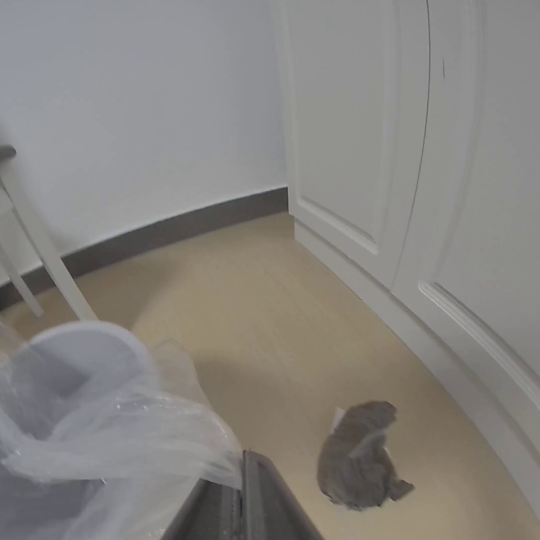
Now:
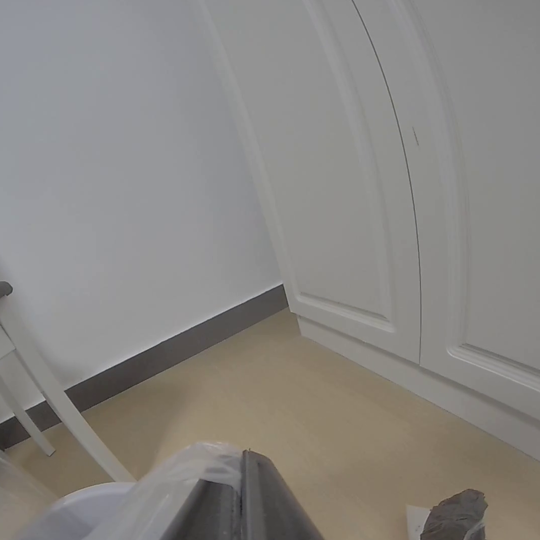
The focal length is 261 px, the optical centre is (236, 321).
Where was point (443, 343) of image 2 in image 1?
[416, 278]
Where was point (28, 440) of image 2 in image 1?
[21, 303]
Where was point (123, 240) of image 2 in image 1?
[133, 113]
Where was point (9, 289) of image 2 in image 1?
[12, 152]
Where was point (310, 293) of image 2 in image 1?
[311, 199]
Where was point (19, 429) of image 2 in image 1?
[14, 292]
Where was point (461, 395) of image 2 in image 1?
[419, 332]
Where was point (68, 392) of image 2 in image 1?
[63, 258]
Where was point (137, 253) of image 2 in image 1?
[146, 128]
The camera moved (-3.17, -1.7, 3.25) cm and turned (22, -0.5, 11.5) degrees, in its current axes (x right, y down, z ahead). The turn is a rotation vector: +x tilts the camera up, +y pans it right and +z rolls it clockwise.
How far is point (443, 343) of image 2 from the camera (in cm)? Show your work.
Same point in image 1: (416, 278)
Lens distortion: too large to triangulate
Depth by eye ≈ 32.4 cm
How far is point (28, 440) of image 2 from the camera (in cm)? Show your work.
Same point in image 1: (21, 303)
Lens distortion: too large to triangulate
Depth by eye ≈ 67.0 cm
